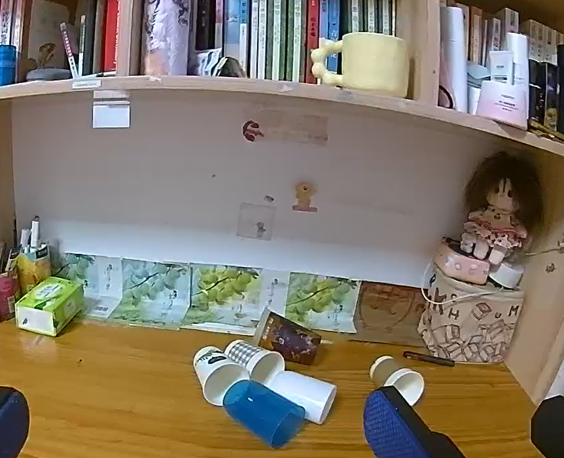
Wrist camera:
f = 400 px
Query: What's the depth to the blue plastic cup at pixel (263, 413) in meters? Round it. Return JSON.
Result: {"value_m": 0.48}
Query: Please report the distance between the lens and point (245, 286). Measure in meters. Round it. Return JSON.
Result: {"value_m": 0.84}
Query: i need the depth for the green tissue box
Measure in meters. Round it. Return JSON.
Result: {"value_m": 0.63}
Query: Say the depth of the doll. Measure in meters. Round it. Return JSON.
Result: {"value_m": 0.73}
